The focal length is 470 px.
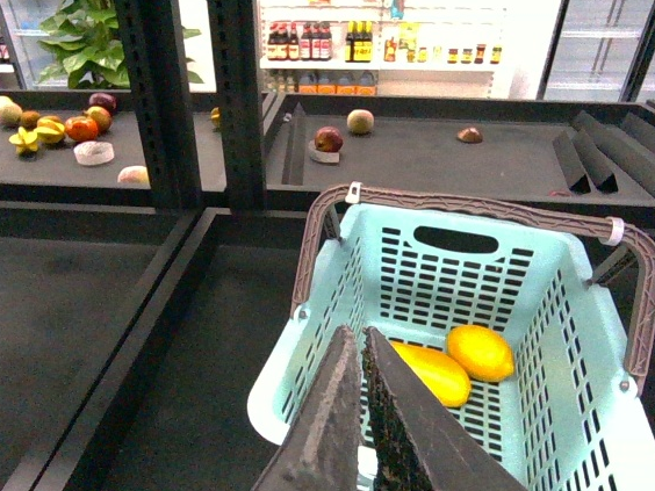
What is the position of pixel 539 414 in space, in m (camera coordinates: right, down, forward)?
(0.220, 0.176, 0.488)

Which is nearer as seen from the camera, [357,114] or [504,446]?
[504,446]

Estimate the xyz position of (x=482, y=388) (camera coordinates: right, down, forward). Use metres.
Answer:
(0.192, 0.178, 0.583)

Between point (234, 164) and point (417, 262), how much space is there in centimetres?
39.5

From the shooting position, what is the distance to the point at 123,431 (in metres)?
0.517

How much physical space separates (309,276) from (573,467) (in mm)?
271

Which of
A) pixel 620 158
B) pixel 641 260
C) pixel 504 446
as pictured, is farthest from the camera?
pixel 620 158

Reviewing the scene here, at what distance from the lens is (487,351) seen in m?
0.570

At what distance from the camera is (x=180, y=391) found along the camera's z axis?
1.891 ft

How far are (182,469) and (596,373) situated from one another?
1.362ft

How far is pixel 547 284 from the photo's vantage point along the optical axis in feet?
1.871

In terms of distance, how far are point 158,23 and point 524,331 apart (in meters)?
0.703

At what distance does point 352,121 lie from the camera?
1431 mm

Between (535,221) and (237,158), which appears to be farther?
(237,158)

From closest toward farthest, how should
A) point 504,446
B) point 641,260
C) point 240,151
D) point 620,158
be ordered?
point 641,260, point 504,446, point 240,151, point 620,158

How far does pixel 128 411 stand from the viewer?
20.79 inches

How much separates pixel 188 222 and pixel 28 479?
486mm

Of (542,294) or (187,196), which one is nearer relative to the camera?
(542,294)

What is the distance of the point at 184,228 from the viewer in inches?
32.25

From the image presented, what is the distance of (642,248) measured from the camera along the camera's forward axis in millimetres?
357

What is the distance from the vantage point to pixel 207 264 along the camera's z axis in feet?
2.658

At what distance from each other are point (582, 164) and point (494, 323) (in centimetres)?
80.1

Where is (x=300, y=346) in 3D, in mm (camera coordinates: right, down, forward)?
(-24, 90, 411)
